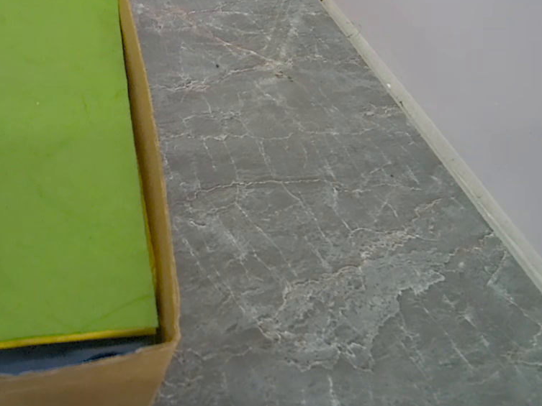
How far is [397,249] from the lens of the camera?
260 millimetres

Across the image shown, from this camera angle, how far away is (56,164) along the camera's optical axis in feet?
0.54

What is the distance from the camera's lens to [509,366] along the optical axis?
9.48 inches

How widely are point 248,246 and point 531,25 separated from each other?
0.728 feet

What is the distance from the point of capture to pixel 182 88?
285 millimetres

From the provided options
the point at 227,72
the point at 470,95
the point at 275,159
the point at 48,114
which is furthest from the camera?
the point at 470,95

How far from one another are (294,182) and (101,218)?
0.13 meters

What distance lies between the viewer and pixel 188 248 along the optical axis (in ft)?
0.71

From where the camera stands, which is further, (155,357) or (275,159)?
(275,159)

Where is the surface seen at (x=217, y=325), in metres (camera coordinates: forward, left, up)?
(0.201, 0.023, -0.046)

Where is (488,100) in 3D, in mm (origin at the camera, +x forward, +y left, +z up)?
(364, -130, 64)

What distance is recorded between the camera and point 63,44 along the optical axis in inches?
7.88

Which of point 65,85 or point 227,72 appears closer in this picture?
point 65,85

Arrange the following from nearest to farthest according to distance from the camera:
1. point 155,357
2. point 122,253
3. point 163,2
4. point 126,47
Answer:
point 155,357 → point 122,253 → point 126,47 → point 163,2

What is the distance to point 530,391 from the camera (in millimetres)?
236

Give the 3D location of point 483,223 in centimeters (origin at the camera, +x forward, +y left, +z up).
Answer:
(29.1, -10.0, -0.8)

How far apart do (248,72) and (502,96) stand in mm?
158

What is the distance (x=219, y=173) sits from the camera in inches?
9.92

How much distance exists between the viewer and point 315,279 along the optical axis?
9.17 inches

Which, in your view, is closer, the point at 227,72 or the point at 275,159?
the point at 275,159

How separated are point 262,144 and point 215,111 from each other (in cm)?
3.2

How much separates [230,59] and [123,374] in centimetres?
22.7

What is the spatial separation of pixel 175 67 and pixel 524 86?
0.21 metres
